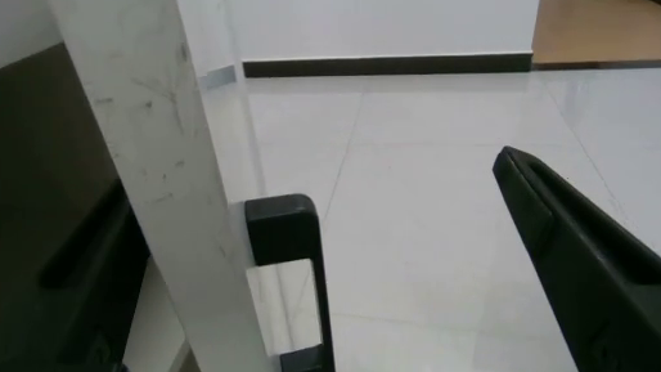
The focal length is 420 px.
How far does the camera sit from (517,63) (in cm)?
161.9

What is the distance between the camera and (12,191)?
0.232 meters

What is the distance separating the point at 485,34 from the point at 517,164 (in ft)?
5.352

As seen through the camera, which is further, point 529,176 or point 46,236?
point 46,236

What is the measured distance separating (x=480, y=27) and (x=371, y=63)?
40.9 cm

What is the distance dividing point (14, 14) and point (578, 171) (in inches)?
46.98

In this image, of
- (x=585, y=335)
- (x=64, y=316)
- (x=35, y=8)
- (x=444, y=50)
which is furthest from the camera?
(x=444, y=50)

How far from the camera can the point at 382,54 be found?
1628 mm

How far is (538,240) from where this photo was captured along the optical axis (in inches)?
4.07

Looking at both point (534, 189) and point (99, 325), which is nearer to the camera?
point (99, 325)

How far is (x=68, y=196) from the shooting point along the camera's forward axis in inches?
10.80

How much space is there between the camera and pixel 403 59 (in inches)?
64.05

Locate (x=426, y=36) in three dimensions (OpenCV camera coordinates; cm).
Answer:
(35.1, -55.3, 157.5)

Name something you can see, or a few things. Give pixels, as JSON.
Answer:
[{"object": "floor", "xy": [439, 210]}]

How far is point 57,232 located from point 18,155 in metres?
0.057

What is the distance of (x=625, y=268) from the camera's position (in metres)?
0.085

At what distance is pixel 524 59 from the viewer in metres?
1.608

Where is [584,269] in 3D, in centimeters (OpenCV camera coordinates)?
(5.2, 1.7, 8.8)
